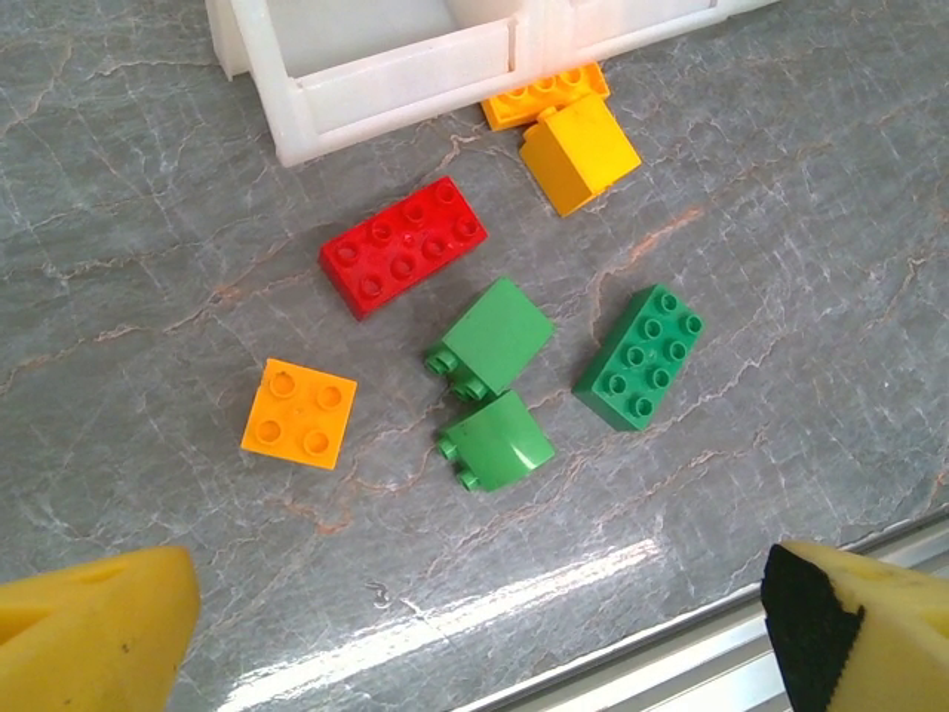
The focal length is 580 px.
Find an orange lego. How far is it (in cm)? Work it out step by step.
Pixel: (301, 407)
Edge pixels: (254, 402), (344, 427)
Span in the image = sqrt((344 - 254)**2 + (427 - 402)**2) = 93 px
Physical span ~ 3.1 cm
Depth = focal length * physical span / span in the image = 580 * 3.1 / 93 = 19.3 cm
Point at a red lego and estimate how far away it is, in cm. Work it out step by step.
Pixel: (380, 258)
Edge pixels: (335, 286), (466, 204)
Span in the image = sqrt((466 - 335)**2 + (286 - 204)**2) = 155 px
Physical span ~ 6.5 cm
Depth = focal length * physical span / span in the image = 580 * 6.5 / 155 = 24.3 cm
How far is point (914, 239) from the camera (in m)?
0.355
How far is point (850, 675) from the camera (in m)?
0.072
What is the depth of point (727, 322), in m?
0.304
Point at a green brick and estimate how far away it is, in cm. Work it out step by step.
Pixel: (625, 384)
Edge pixels: (603, 417), (679, 300)
Span in the image = sqrt((679 - 603)**2 + (417 - 300)**2) = 140 px
Physical span ~ 6.4 cm
Depth = focal length * physical span / span in the image = 580 * 6.4 / 140 = 26.5 cm
